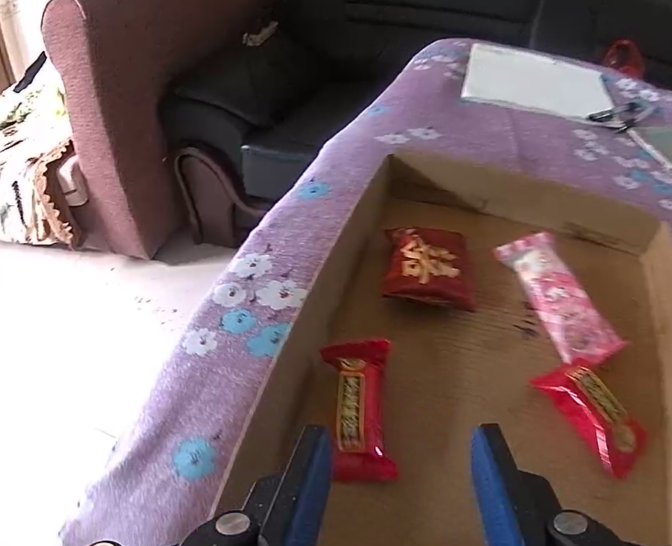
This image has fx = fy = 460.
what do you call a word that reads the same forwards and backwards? it's called a palindrome, like 'level'.
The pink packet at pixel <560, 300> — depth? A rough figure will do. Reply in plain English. Measured from the camera, the pink packet at pixel <560, 300> is 233 mm away.
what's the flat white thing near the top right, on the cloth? a flat white rectangle, maybe paper or a board
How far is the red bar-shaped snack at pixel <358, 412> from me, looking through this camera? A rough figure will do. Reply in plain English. Measured from the camera, the red bar-shaped snack at pixel <358, 412> is 195 mm away.
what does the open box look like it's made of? it looks like it's made of brown cardboard.
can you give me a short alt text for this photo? a gripper reaches over an open box holding a few wrapped snacks, set on a flowery purple cloth in a room with dark seating.
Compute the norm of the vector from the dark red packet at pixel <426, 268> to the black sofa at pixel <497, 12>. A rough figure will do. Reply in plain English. The straight-line distance between the dark red packet at pixel <426, 268> and the black sofa at pixel <497, 12> is 1328 mm.
